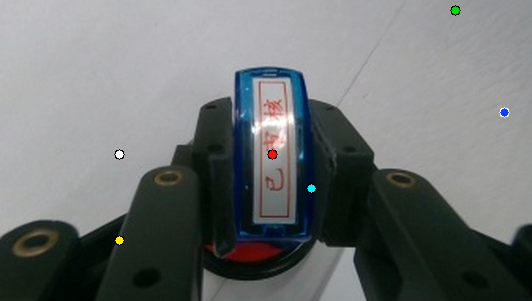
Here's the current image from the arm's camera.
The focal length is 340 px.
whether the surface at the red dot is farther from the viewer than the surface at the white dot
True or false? false
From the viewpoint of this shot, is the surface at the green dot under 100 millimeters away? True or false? false
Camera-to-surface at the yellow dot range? 59 millimeters
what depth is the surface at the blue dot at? 200 millimeters
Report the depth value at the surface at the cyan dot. 100 millimeters
